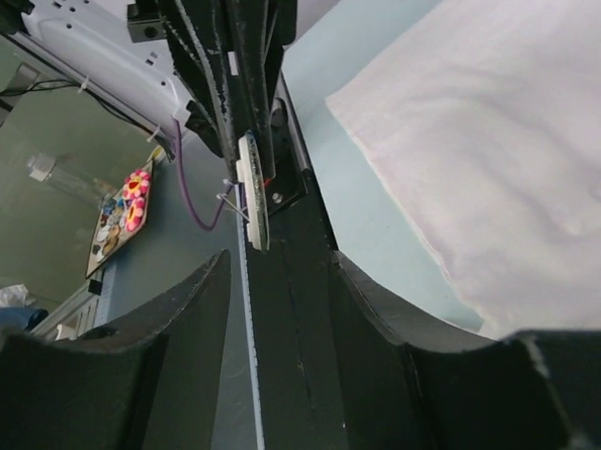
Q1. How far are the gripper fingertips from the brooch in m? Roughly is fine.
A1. 0.03

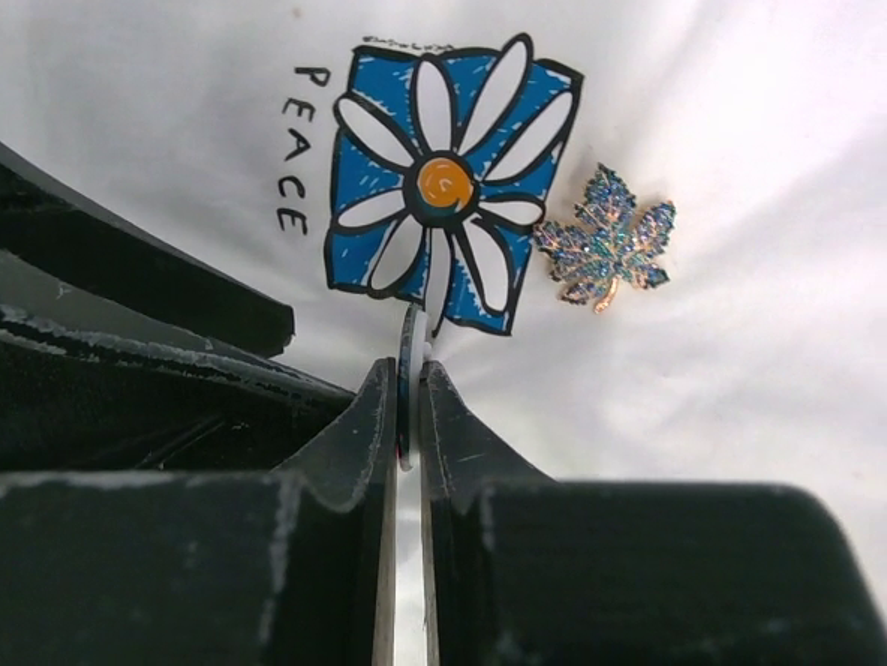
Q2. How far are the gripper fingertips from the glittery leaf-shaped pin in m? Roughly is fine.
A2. 0.07

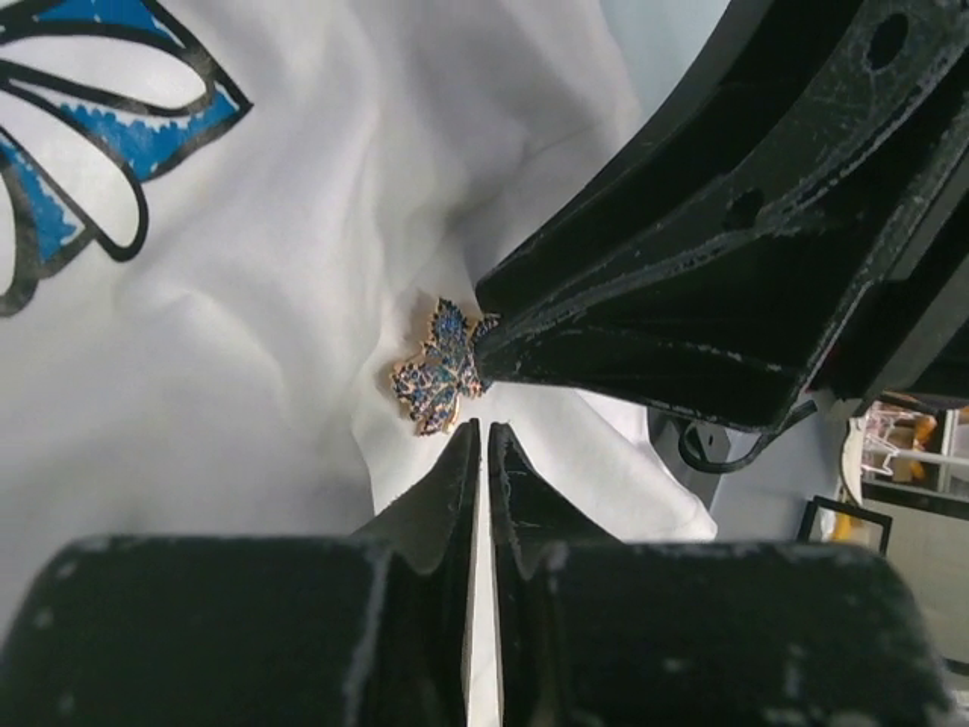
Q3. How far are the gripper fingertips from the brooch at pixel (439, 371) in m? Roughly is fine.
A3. 0.03

